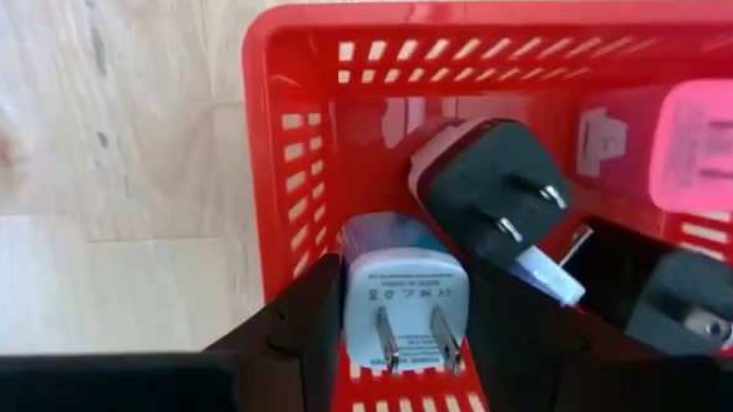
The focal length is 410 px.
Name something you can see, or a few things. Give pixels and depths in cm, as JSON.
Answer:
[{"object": "blue-white charger", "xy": [399, 295], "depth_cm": 8.9}]

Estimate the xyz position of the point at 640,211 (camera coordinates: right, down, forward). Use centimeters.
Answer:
(9.7, 0.2, 14.4)

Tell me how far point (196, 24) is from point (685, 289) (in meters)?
0.160

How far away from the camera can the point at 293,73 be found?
0.286 ft

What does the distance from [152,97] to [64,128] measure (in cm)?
3.0

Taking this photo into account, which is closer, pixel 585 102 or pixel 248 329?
pixel 248 329

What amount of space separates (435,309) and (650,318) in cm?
6.9

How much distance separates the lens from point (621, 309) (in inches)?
4.64

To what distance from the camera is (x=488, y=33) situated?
0.264 feet

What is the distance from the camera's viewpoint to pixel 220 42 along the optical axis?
4.88 inches

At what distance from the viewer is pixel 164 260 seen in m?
0.138

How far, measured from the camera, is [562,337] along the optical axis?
0.063m

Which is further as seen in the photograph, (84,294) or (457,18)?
(84,294)

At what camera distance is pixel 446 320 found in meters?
0.092

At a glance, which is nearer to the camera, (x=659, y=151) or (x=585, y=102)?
(x=659, y=151)

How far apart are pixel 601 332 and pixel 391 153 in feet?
0.279

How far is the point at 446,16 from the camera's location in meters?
0.075

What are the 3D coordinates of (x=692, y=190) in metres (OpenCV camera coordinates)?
(0.085, -0.004, 0.107)
